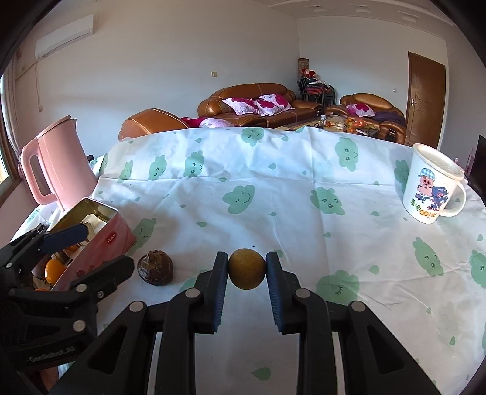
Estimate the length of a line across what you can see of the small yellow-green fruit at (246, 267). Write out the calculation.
True size: about 2.6 cm
Edges: (246, 248), (246, 290)
Size in pixels = 290 - 248 = 42 px
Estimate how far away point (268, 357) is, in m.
0.107
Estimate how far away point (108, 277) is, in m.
0.088
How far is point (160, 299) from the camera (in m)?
0.151
